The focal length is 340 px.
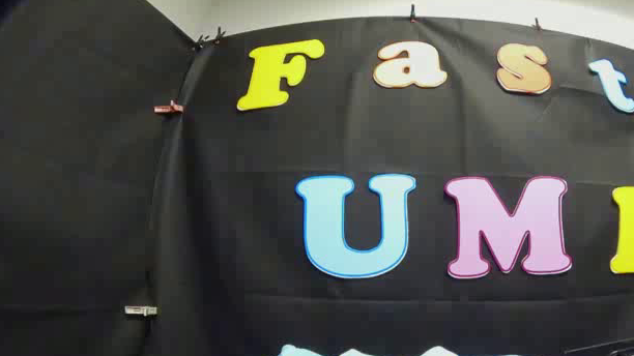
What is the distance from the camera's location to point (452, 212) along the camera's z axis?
0.834 metres

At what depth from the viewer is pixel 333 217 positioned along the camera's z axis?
2.904 ft

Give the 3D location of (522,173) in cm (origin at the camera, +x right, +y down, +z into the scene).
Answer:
(56.0, -3.6, 82.0)

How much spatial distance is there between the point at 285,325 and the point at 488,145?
0.804m

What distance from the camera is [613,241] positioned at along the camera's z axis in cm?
66.8

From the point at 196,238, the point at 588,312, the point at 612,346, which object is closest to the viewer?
the point at 612,346

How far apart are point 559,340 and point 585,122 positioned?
2.569ft

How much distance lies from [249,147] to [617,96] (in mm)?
1243

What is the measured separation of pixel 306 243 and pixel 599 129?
0.989m

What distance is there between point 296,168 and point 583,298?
2.950 ft

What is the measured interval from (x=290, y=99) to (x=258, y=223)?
0.429m

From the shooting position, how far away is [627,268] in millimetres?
625

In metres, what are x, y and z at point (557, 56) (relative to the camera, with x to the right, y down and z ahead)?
(0.783, -0.559, 0.918)

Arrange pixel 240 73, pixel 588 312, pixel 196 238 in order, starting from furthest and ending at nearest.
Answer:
pixel 240 73, pixel 196 238, pixel 588 312

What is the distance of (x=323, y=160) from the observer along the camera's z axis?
940 millimetres

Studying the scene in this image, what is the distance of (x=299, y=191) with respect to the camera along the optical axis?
923 mm

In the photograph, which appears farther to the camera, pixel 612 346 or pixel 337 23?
pixel 337 23

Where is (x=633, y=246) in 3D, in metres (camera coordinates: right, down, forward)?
(0.896, 0.183, 0.642)

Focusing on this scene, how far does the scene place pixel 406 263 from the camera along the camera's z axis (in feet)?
2.659

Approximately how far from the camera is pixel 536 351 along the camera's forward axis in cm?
62.3

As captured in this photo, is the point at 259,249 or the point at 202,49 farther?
the point at 202,49

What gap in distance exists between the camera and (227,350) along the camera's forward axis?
2.762ft
